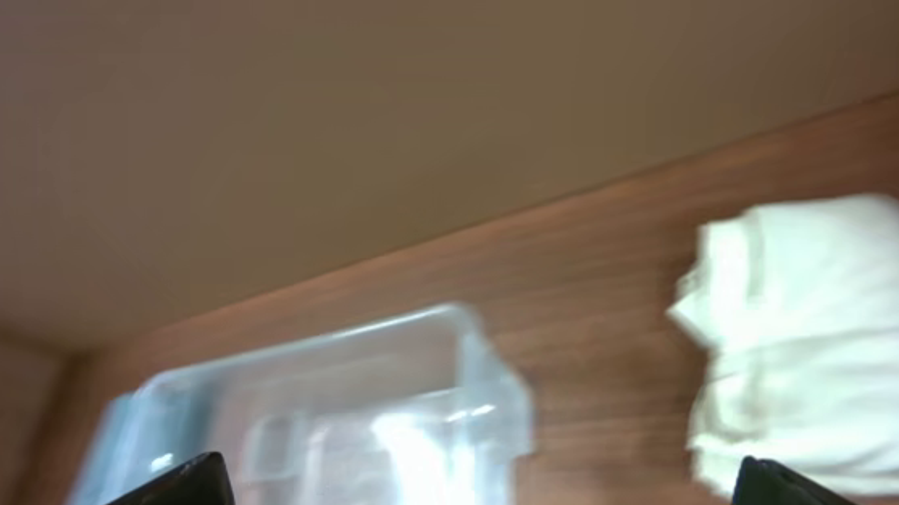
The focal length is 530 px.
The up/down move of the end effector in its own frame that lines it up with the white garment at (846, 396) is 0.106 metres down.
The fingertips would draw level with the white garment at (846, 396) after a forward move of 0.171 metres.
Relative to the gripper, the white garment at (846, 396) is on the right.
